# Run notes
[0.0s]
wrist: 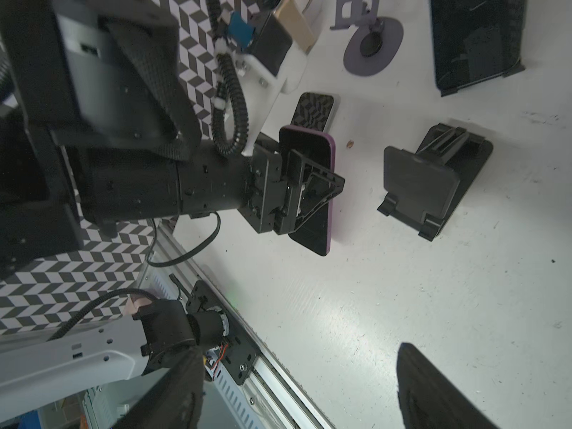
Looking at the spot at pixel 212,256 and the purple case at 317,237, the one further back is the spot at pixel 212,256.
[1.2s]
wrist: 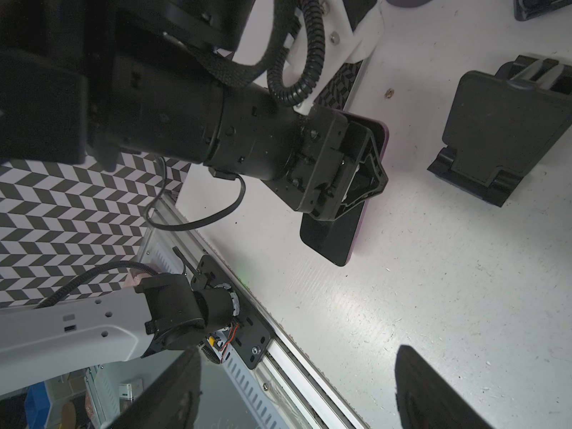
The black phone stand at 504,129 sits 0.172m from the camera.
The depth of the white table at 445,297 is 0.239m.
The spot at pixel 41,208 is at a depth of 0.408m.
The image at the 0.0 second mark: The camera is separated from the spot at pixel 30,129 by 0.116m.
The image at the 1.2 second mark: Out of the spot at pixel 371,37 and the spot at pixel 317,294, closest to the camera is the spot at pixel 371,37.
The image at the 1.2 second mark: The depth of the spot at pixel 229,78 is 0.126m.
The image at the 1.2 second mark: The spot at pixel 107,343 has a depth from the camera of 0.231m.
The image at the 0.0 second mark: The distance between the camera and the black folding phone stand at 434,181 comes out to 0.210m.
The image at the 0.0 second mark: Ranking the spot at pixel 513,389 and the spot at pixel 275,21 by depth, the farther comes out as the spot at pixel 513,389.
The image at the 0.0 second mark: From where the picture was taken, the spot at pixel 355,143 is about 0.351m away.
